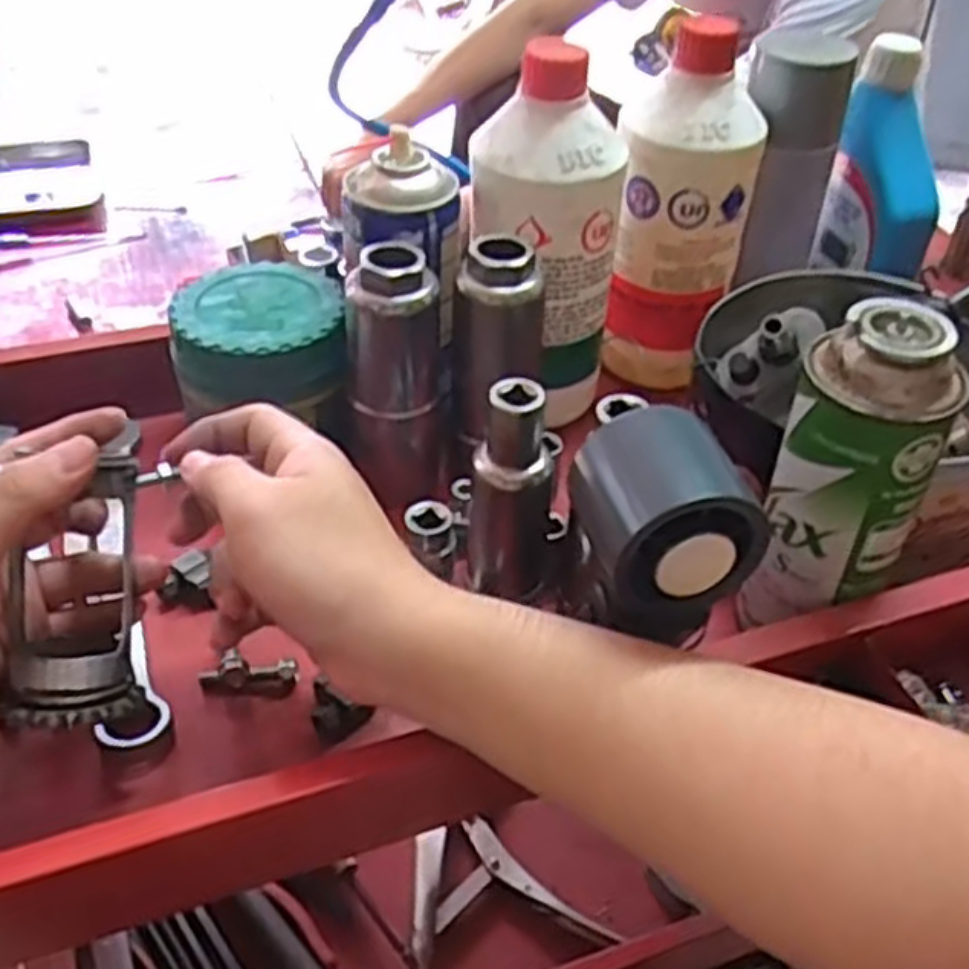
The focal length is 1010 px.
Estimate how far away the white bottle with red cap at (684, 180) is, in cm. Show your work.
Edge pixels: (700, 14), (674, 389)
True span ≈ 22.8 cm
Apparent span = √((700 - 674)² + (389 - 14)²) = 376 px
Distance from the camera = focal length × true span / apparent span = 1010 × 22.8 / 376 = 61.2 cm
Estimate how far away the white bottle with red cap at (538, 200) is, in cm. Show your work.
Edge pixels: (550, 38), (550, 427)
True span ≈ 22.6 cm
Apparent span = 427 - 38 = 389 px
Distance from the camera = focal length × true span / apparent span = 1010 × 22.6 / 389 = 58.7 cm
